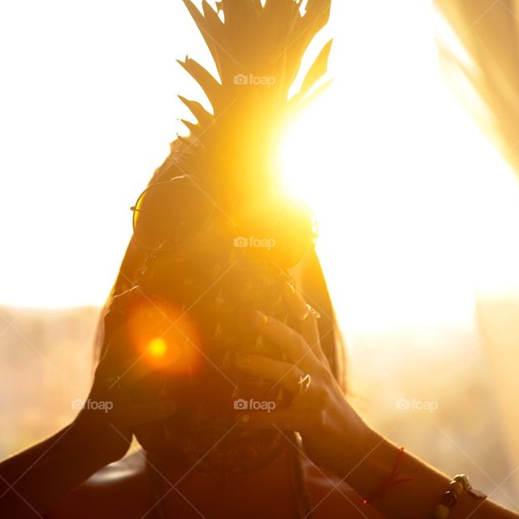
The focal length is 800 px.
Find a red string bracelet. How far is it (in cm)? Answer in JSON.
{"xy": [390, 479], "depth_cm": 69.1}
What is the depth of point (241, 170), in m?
0.648
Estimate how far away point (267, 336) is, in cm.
62.5
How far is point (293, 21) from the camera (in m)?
0.721
